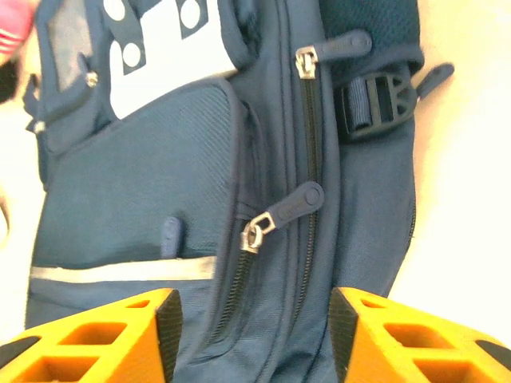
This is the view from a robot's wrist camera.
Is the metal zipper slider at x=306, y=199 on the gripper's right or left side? Right for the metal zipper slider at x=306, y=199.
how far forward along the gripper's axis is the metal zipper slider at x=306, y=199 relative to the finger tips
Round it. Estimated 5 centimetres.
